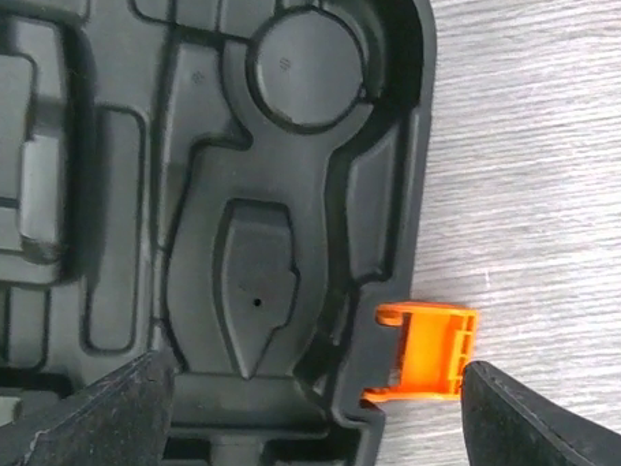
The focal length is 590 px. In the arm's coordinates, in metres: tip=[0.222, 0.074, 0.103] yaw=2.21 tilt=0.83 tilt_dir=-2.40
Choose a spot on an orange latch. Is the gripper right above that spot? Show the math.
Orange latch: at (437, 325)
Going straight down, the gripper lands at: (330, 350)
Gap right in the picture ≈ 0.034 m
Gap up in the picture ≈ 0.007 m
Picture right, in the arm's axes = (cos(yaw), sin(yaw)) = (cos(2.21), sin(2.21)) = (-0.597, 0.803)
Picture up, in the arm's axes = (-sin(yaw), cos(yaw)) = (-0.803, -0.597)
Move = gap right × picture right + gap up × picture up = 0.034 × (-0.597, 0.803) + 0.007 × (-0.803, -0.597) = (-0.026, 0.023) m
Target = tip + move = (0.222, 0.074) + (-0.026, 0.023) = (0.196, 0.097) m
Length of the move = √((-0.026)² + 0.023²) = 0.035 m
Lined up (within 0.02 m)? 0.035 ≥ 0.02, so no
